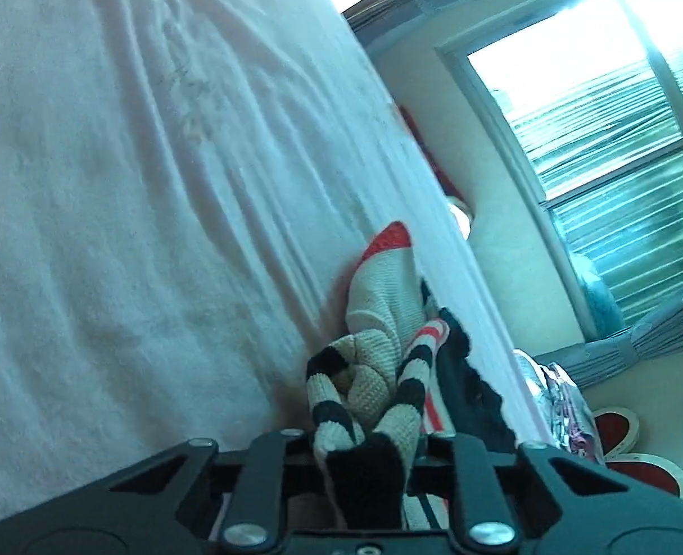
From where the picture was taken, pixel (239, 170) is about 0.198 m away.
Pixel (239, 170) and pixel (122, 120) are 0.068 m apart.
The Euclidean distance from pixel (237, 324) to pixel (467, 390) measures 0.230 m.
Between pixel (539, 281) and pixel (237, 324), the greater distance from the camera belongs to pixel (539, 281).
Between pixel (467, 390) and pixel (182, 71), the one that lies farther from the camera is pixel (467, 390).
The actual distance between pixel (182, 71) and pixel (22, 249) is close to 0.133 m.
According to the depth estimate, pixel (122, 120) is 0.142 m from the camera.
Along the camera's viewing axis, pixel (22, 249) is 0.092 m out.
